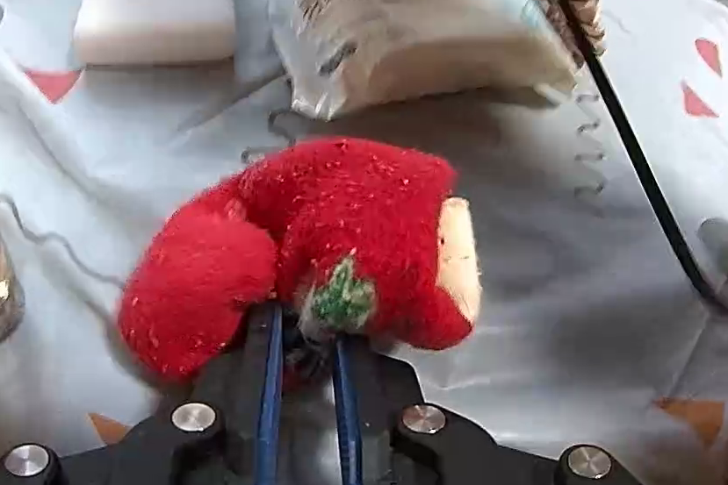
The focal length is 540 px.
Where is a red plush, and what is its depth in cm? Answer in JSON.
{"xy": [308, 242], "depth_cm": 10.2}
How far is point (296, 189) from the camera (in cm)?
11.2
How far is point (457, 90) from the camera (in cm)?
19.1
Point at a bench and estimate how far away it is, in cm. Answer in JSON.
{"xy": [484, 347], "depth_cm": 14.4}
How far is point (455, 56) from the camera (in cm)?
17.8
